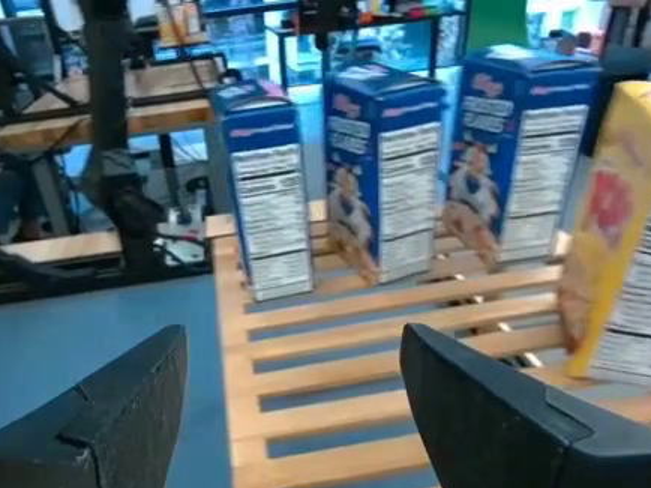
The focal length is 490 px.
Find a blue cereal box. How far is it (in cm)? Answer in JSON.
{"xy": [254, 110], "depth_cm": 25.6}
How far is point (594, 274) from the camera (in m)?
0.220
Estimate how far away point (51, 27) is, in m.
2.323
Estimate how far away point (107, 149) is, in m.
0.591
